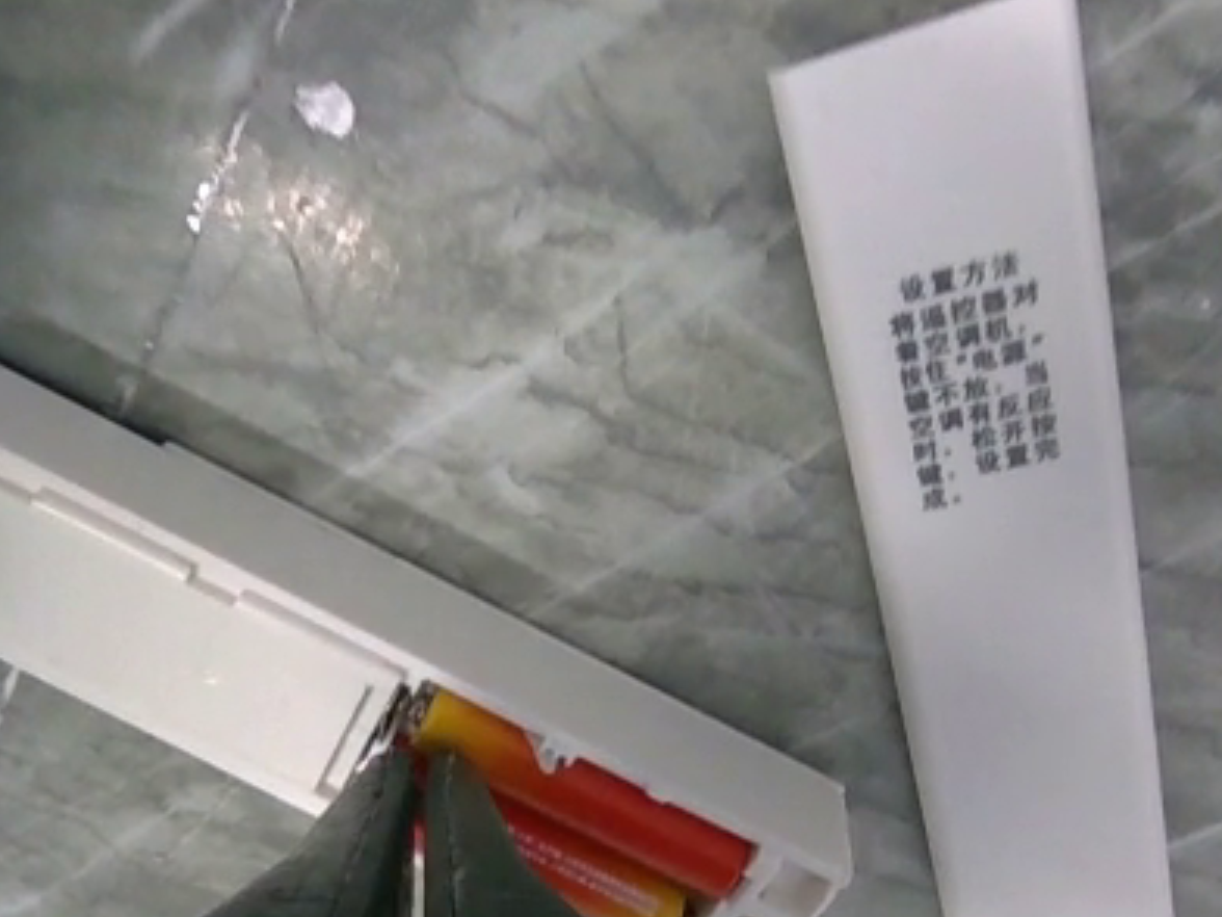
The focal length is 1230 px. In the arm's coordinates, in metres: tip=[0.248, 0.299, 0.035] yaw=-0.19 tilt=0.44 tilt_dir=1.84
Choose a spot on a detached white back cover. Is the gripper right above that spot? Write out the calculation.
Detached white back cover: at (933, 135)
Where the gripper would land: (461, 682)
Error right in the image ≈ 0.050 m
Error up in the image ≈ 0.073 m
Image right, in the arm's axes = (cos(yaw), sin(yaw)) = (cos(-0.19), sin(-0.19)) = (0.982, -0.189)
Image up, in the arm's axes = (-sin(yaw), cos(yaw)) = (0.189, 0.982)
Move = error right * image right + error up * image up = 0.050 * (0.982, -0.189) + 0.073 * (0.189, 0.982) = (0.063, 0.062) m
Target = tip + move = (0.248, 0.299) + (0.063, 0.062) = (0.311, 0.361) m
Distance to move = sqrt(0.063^2 + 0.062^2) = 0.088 m
Lined up (within 0.02 m)? 0.088 >= 0.02, so no
